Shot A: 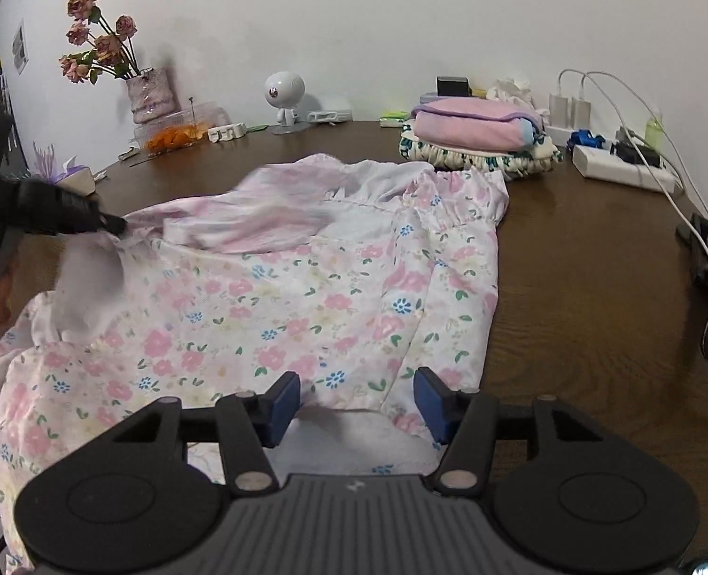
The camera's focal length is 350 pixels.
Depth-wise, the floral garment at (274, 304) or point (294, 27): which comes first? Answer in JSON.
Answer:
{"result": "floral garment at (274, 304)"}
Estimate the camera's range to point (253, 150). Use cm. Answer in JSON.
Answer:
{"result_cm": 57.5}
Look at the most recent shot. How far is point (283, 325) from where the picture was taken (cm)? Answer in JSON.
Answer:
{"result_cm": 18.4}
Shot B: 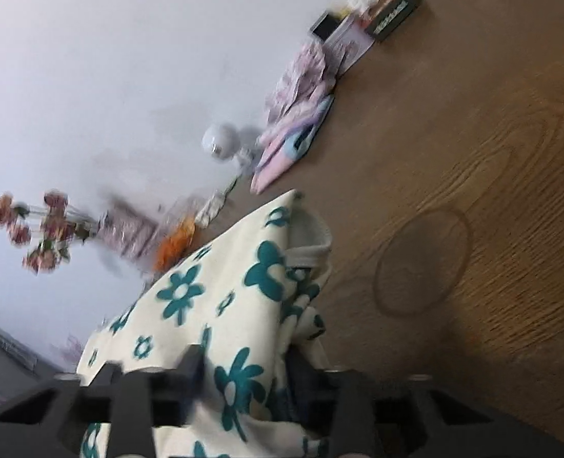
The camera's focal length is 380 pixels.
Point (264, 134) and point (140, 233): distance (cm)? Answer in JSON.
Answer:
{"result_cm": 60.6}
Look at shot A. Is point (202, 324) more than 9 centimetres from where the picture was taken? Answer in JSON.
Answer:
{"result": true}
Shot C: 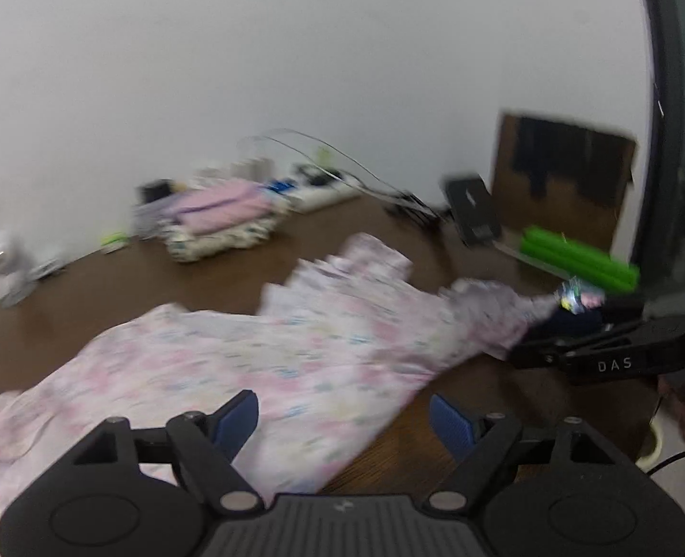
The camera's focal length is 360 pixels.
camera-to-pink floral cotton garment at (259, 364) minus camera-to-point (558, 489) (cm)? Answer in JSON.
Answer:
{"result_cm": 20.8}
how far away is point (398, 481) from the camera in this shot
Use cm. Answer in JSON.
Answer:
{"result_cm": 16.9}
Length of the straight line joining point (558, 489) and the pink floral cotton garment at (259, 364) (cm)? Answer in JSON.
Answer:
{"result_cm": 23.6}
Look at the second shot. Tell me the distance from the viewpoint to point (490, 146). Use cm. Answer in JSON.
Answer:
{"result_cm": 21.8}
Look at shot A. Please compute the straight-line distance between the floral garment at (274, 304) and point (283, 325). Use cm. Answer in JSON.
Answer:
{"result_cm": 1.8}
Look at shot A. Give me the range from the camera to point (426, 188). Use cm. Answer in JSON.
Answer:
{"result_cm": 27.0}
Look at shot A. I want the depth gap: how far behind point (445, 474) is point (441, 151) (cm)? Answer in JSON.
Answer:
{"result_cm": 30.5}
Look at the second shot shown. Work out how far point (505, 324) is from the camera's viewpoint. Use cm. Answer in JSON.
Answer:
{"result_cm": 14.6}
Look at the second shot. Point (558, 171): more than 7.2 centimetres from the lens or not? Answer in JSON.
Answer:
{"result": true}
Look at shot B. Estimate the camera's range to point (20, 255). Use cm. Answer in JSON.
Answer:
{"result_cm": 149.7}
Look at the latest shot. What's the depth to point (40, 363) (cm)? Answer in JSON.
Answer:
{"result_cm": 27.6}
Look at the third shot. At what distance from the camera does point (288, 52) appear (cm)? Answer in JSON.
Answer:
{"result_cm": 65.9}
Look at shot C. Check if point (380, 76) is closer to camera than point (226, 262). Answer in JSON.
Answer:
{"result": false}
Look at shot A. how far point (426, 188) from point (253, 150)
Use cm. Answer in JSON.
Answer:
{"result_cm": 42.1}
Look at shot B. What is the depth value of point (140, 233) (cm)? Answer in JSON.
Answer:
{"result_cm": 108.2}
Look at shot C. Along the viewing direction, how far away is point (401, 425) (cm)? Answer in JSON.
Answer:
{"result_cm": 20.5}
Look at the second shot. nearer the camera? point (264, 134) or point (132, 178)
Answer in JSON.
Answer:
{"result": "point (264, 134)"}
